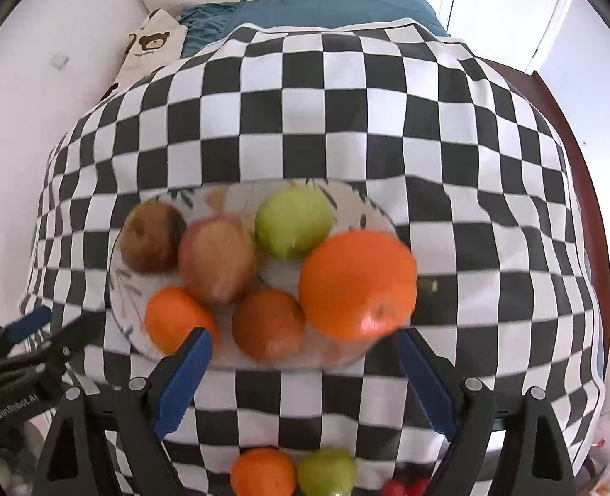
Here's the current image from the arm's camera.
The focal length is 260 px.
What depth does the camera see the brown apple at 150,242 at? 6.8 in.
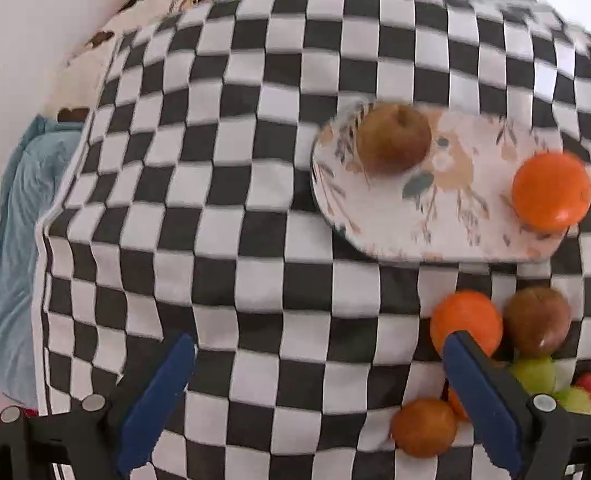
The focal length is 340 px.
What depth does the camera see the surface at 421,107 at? 11.8 in.
